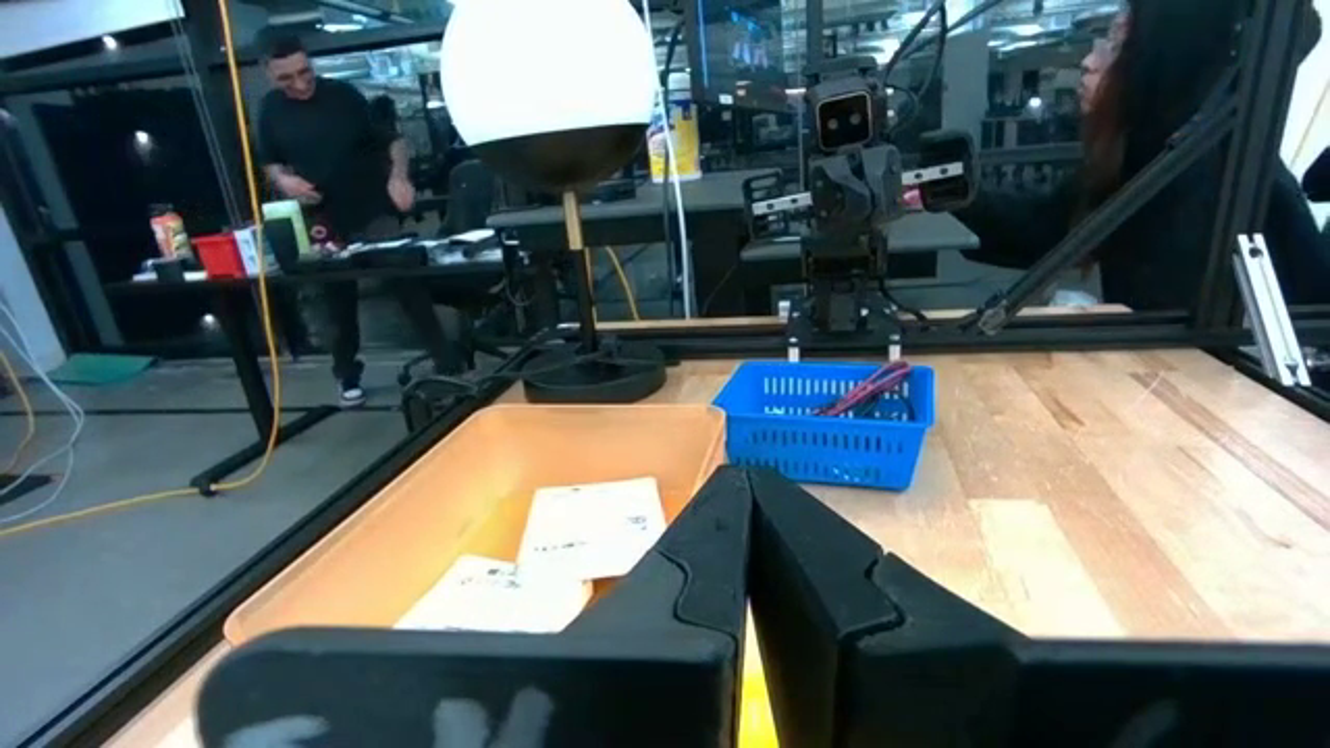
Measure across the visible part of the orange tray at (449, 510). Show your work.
Physical size ≈ 27.8 cm
Opposite edges: (271, 579), (720, 411)
Apparent size = sqrt((720 - 271)^2 + (579 - 411)^2) = 479 px
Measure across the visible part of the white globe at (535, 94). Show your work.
Physical size ≈ 19.1 cm
Opposite edges: (443, 94), (655, 94)
Apparent size = 655 - 443 = 212 px
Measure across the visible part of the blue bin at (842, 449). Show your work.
Physical size ≈ 13.3 cm
Opposite edges: (727, 419), (926, 429)
Apparent size = sqrt((926 - 727)^2 + (429 - 419)^2) = 199 px
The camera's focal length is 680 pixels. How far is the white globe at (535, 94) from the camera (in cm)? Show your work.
Depth = focal length * physical size / apparent size = 680 * 19.1 / 212 = 61.3 cm
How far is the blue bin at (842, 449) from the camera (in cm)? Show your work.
Depth = focal length * physical size / apparent size = 680 * 13.3 / 199 = 45.4 cm
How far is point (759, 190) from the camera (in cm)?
56.0
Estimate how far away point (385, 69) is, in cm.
358.6
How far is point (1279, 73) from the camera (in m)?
0.58
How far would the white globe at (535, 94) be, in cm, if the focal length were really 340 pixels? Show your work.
Depth = focal length * physical size / apparent size = 340 * 19.1 / 212 = 30.6 cm
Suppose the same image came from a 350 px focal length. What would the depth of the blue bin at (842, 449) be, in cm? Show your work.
Depth = focal length * physical size / apparent size = 350 * 13.3 / 199 = 23.4 cm
